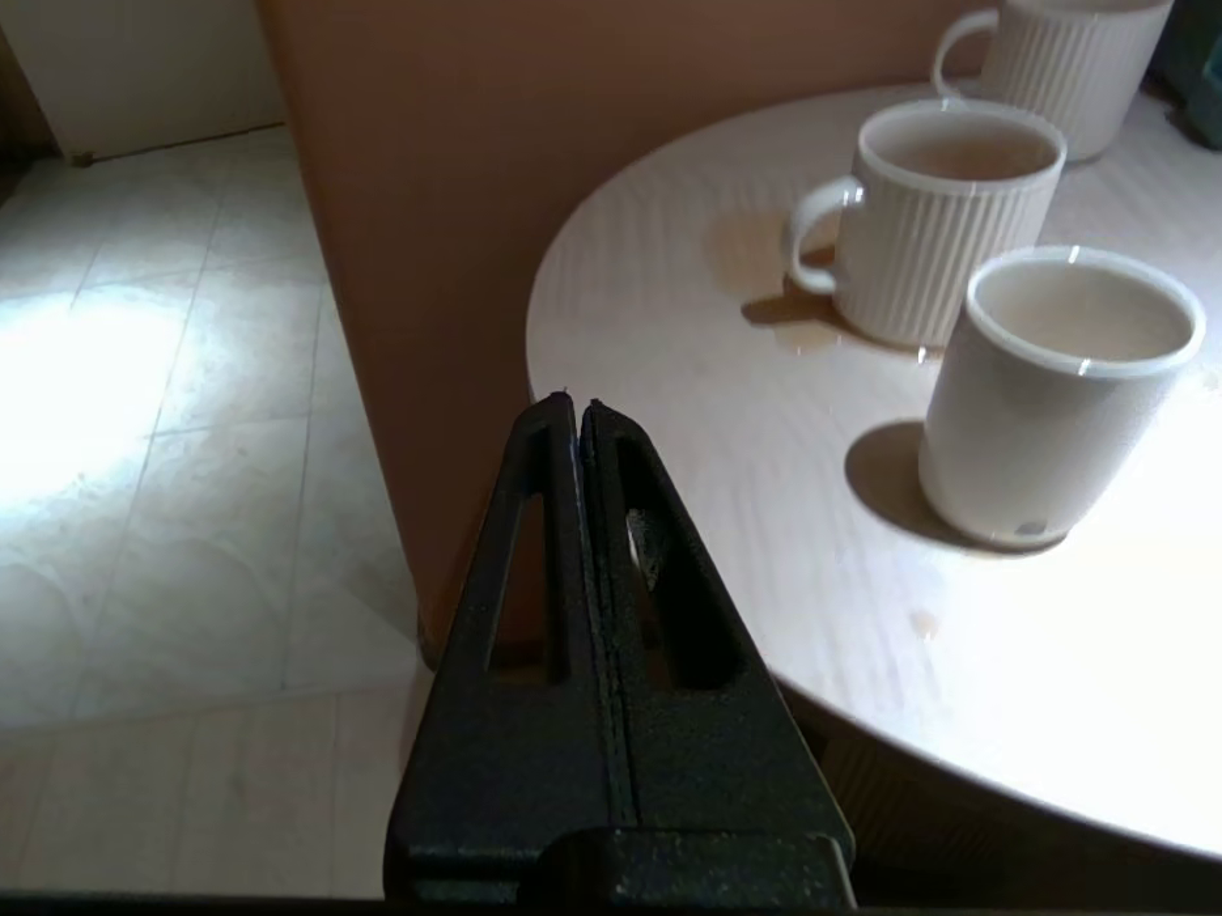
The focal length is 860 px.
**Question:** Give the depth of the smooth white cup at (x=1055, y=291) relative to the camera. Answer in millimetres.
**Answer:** 350 mm

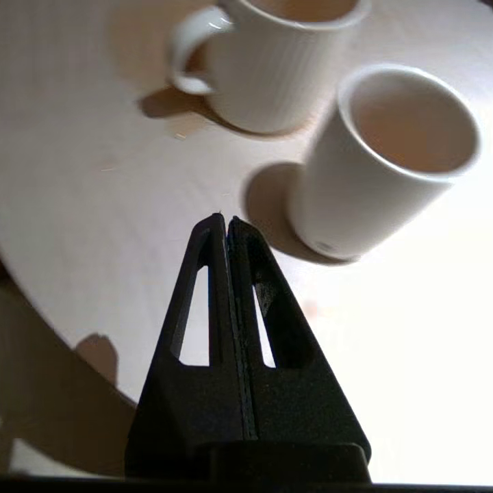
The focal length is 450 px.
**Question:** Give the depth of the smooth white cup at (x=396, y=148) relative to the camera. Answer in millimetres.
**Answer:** 272 mm

